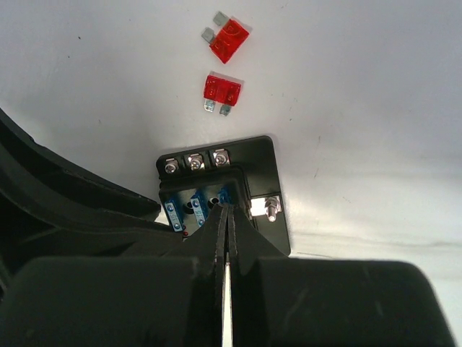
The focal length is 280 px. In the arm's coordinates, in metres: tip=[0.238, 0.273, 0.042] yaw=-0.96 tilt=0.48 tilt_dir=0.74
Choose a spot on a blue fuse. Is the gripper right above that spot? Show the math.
Blue fuse: pixel (174, 215)
Where the gripper would land: (224, 200)
Gap right in the image ≈ -0.029 m
Gap up in the image ≈ -0.009 m
Image right, in the arm's axes = (cos(yaw), sin(yaw)) = (cos(-0.96), sin(-0.96)) = (0.574, -0.819)
Image up, in the arm's axes = (-sin(yaw), cos(yaw)) = (0.819, 0.574)
Move = gap right · image right + gap up · image up = -0.029 · (0.574, -0.819) + (-0.009) · (0.819, 0.574) = (-0.024, 0.019) m
Goal = tip + move = (0.238, 0.273) + (-0.024, 0.019) = (0.214, 0.292) m
Distance to move = √((-0.024)² + 0.019²) = 0.031 m
Lined up (within 0.02 m)? 0.031 ≥ 0.02, so no
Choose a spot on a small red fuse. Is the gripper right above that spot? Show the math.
Small red fuse: pixel (232, 36)
Where the gripper would land: (224, 200)
Gap right in the image ≈ 0.003 m
Gap up in the image ≈ 0.083 m
Image right, in the arm's axes = (cos(yaw), sin(yaw)) = (cos(-0.96), sin(-0.96)) = (0.574, -0.819)
Image up, in the arm's axes = (-sin(yaw), cos(yaw)) = (0.819, 0.574)
Move = gap right · image right + gap up · image up = 0.003 · (0.574, -0.819) + 0.083 · (0.819, 0.574) = (0.070, 0.045) m
Goal = tip + move = (0.238, 0.273) + (0.070, 0.045) = (0.308, 0.318) m
Distance to move = √(0.070² + 0.045²) = 0.083 m
Lined up (within 0.02 m)? 0.083 ≥ 0.02, so no
